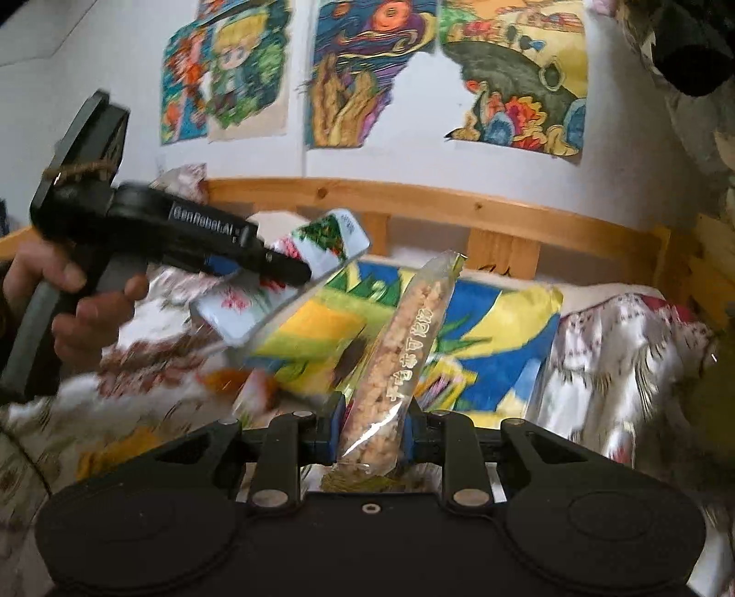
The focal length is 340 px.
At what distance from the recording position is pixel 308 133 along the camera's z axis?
0.63m

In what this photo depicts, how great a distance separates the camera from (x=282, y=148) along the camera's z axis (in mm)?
665

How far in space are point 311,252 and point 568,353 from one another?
0.30m

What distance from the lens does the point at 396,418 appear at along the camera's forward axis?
4.53 inches

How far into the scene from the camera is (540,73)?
412 mm

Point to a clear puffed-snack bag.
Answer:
(404, 349)

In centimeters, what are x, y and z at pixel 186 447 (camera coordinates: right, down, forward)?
(-4.6, 3.3, 7.3)

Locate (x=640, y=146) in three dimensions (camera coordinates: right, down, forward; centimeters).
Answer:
(44.6, -28.4, 38.7)

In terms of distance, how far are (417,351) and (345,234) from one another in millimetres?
171

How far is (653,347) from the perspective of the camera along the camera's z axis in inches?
9.10

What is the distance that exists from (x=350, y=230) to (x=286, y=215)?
38.2 cm

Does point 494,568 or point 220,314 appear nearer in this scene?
point 494,568

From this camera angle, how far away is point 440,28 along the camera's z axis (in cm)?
43.8

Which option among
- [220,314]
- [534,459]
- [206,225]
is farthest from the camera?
[220,314]

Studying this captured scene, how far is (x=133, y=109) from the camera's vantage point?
80.0 centimetres

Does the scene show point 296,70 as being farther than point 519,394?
Yes

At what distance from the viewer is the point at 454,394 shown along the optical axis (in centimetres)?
33.5
